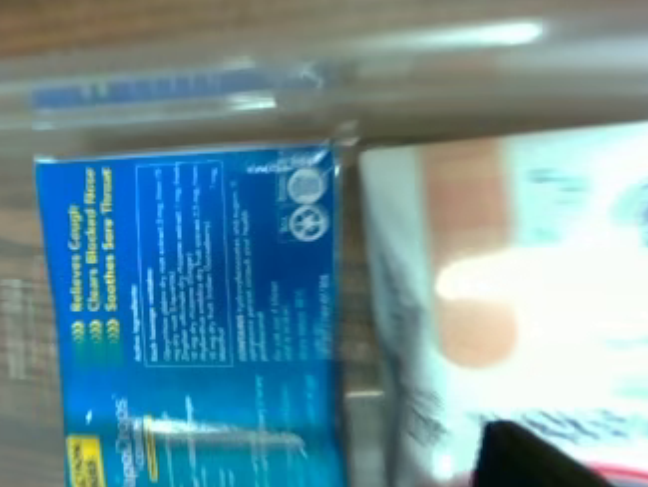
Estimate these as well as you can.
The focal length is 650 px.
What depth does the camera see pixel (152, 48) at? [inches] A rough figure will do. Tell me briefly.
The range from the camera to pixel (152, 48) is 8 inches.
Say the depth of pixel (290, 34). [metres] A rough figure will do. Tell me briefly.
Measured from the camera, pixel (290, 34) is 0.20 metres away.
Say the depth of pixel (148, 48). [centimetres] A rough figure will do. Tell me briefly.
The camera sees pixel (148, 48) at a depth of 20 centimetres.
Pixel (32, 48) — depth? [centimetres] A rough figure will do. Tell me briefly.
Pixel (32, 48) lies at roughly 20 centimetres from the camera.
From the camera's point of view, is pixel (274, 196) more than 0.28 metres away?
no
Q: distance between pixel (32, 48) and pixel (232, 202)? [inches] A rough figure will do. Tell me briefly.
Pixel (232, 202) lies at a distance from pixel (32, 48) of about 4 inches.
